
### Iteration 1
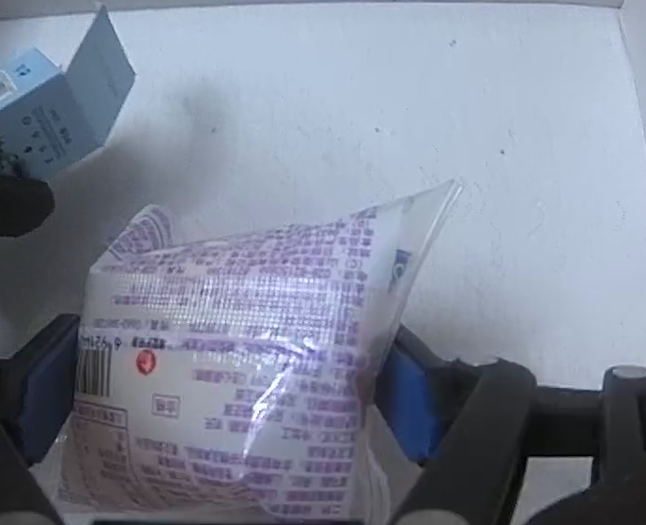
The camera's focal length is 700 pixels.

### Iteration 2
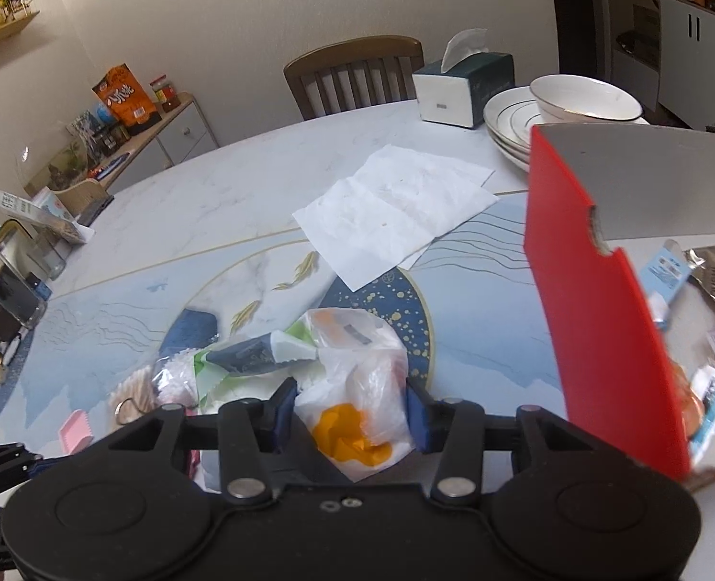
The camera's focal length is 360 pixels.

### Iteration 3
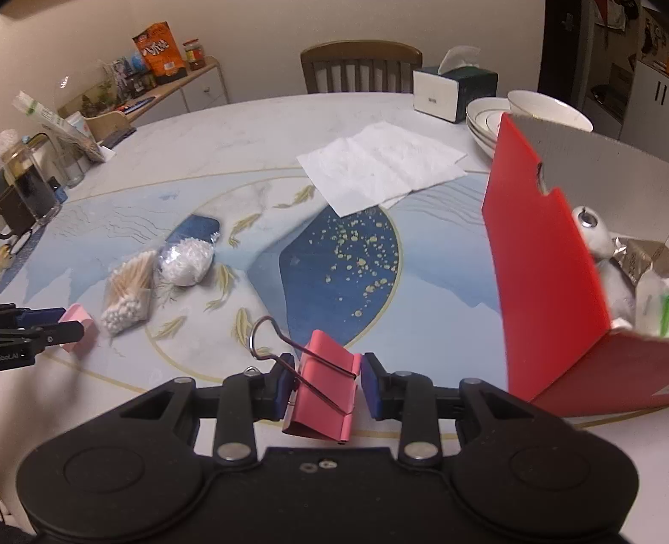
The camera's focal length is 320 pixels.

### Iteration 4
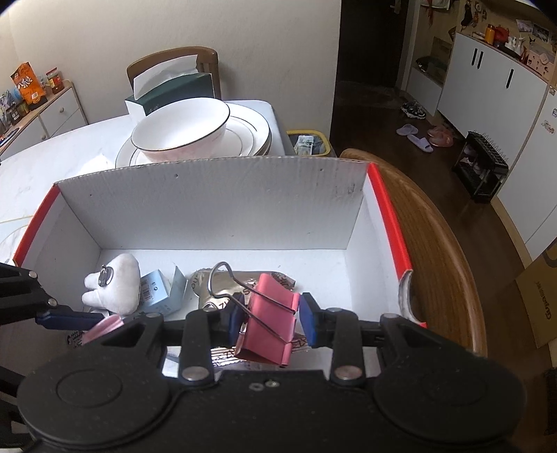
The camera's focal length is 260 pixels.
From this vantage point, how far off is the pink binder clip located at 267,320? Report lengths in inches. 5.3 inches
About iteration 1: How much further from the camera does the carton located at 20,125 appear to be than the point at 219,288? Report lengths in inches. 1.7 inches
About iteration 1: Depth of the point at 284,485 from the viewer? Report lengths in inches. 4.3 inches
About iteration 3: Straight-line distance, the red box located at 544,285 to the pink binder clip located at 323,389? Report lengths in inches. 5.1 inches
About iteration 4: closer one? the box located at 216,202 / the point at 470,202 The box located at 216,202
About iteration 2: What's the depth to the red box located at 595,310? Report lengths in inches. 5.5 inches
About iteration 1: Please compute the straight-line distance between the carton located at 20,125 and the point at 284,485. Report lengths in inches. 4.5 inches
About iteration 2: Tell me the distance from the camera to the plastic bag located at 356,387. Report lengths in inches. 4.7 inches
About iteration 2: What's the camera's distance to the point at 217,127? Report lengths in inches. 46.2 inches
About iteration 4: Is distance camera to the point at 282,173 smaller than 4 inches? No
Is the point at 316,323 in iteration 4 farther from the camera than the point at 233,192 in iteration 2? No
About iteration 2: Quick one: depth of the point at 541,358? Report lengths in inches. 8.1 inches
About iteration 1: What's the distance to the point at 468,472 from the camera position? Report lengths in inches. 2.8 inches
